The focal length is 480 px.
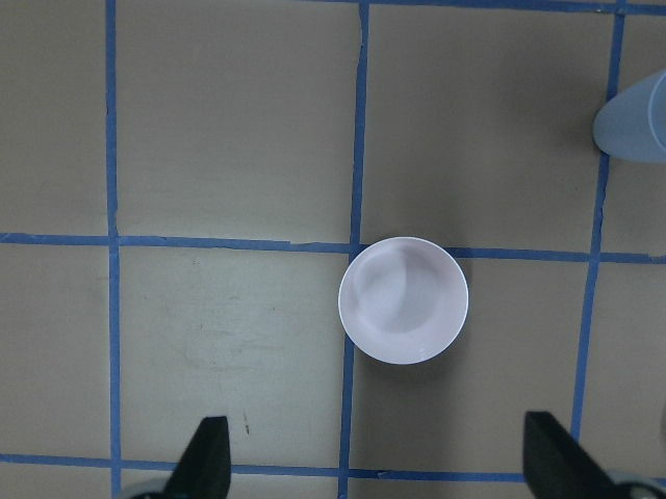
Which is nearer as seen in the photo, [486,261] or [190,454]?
[190,454]

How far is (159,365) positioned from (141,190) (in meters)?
0.178

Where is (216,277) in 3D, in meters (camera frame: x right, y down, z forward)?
(-0.119, 0.026, 0.482)

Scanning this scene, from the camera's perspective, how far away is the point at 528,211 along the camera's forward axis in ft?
1.556

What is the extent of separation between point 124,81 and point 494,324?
434 mm

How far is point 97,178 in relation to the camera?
471 mm

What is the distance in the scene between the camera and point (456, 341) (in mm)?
490

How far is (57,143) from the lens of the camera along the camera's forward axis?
1.533 ft

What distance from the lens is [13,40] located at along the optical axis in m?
0.456

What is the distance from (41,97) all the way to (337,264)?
12.91 inches

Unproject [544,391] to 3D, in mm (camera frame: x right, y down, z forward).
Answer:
(215, 144, 496)

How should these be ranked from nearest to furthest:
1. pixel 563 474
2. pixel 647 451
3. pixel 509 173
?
1. pixel 563 474
2. pixel 509 173
3. pixel 647 451

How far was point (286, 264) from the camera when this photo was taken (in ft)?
1.578

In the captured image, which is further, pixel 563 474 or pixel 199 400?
pixel 199 400

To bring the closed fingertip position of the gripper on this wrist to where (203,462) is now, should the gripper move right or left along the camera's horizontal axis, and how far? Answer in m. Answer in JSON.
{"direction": "left", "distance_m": 0.045}

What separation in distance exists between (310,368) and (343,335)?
49mm

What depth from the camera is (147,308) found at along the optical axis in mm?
486

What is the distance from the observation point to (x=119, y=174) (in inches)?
18.53

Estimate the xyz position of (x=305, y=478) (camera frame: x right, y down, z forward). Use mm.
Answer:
(-32, 239, 507)

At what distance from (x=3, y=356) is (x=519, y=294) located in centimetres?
52.8

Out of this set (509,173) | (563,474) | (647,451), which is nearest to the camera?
(563,474)

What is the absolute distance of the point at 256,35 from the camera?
1.494 feet

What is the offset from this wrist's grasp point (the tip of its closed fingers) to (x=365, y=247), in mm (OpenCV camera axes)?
(17, -61, 319)

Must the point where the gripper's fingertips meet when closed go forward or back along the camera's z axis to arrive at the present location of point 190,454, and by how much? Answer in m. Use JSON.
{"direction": "back", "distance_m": 0.038}

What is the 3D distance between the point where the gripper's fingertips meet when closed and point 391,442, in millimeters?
373

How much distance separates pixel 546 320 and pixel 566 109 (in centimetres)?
20.8

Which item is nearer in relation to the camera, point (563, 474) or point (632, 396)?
point (563, 474)
